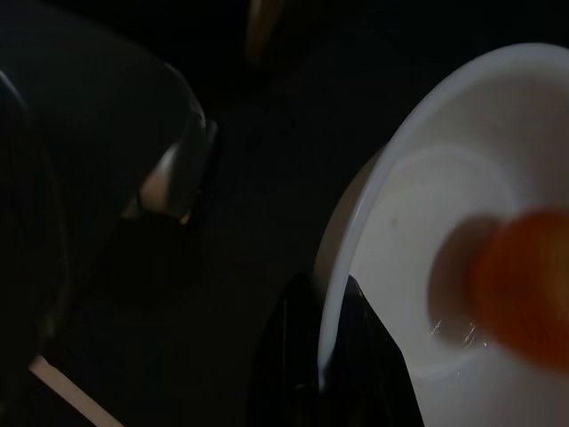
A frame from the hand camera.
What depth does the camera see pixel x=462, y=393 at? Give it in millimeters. 143
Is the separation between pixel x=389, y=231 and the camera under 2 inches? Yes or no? no
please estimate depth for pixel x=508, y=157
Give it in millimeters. 137
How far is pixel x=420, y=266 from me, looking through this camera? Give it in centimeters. 13.7
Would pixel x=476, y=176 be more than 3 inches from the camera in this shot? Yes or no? yes
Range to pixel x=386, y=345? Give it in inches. 2.8
